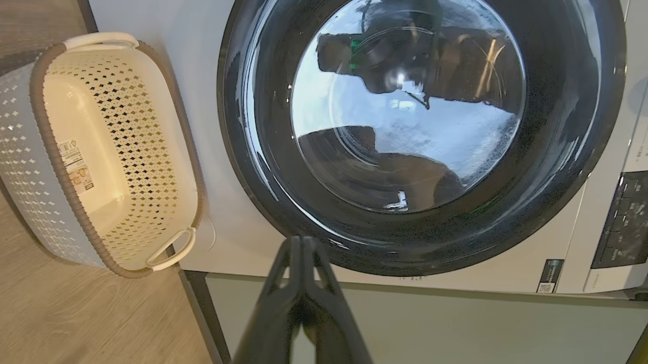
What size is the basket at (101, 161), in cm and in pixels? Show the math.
Physical span ~ 28.9 cm
Opposite edges: (52, 47), (150, 273)
Apparent span = sqrt((150 - 52)**2 + (273 - 47)**2) = 246 px
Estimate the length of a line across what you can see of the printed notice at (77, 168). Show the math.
Physical span ~ 7.9 cm
Opposite edges: (66, 141), (86, 190)
Apparent span = sqrt((86 - 66)**2 + (190 - 141)**2) = 53 px
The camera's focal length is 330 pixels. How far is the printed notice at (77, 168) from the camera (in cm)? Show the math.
Depth = focal length * physical span / apparent span = 330 * 7.9 / 53 = 49.2 cm
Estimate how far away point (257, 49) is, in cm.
42.1
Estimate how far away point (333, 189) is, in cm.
50.2
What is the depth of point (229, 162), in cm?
53.9
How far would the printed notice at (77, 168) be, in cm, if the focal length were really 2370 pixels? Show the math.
Depth = focal length * physical span / apparent span = 2370 * 7.9 / 53 = 353.3 cm
